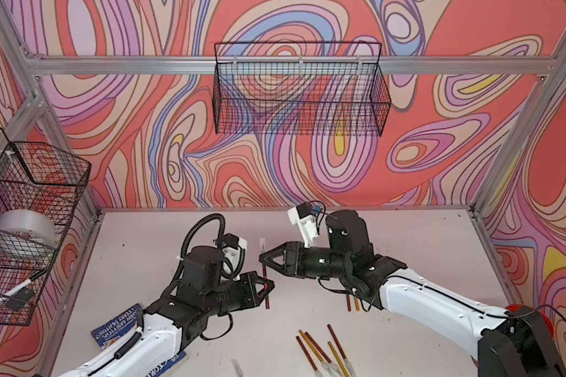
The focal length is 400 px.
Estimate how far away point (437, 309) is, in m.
0.559
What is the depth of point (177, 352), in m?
0.602
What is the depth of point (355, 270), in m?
0.678
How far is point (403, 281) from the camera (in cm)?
60.0
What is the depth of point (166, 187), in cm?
120.1
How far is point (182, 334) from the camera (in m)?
0.599
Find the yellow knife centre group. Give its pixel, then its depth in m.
(301, 332), 0.966 m
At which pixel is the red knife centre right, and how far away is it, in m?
(350, 368), 0.906 m
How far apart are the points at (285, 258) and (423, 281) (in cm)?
26.4
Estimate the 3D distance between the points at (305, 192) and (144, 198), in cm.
49.2
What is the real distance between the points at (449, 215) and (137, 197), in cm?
95.1
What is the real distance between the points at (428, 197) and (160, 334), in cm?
98.7
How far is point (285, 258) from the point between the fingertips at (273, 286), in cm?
8.4
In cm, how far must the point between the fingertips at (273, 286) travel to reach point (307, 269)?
10.6
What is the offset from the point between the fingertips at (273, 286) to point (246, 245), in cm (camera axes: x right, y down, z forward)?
-5.4, -8.5, -4.0
